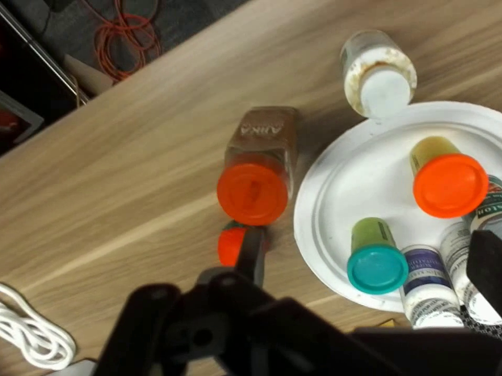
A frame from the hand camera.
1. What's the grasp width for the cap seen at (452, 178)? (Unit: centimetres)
5.1 cm
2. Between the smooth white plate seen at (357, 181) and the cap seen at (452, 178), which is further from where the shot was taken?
the smooth white plate
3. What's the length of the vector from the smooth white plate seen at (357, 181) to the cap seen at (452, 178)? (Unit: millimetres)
87 mm
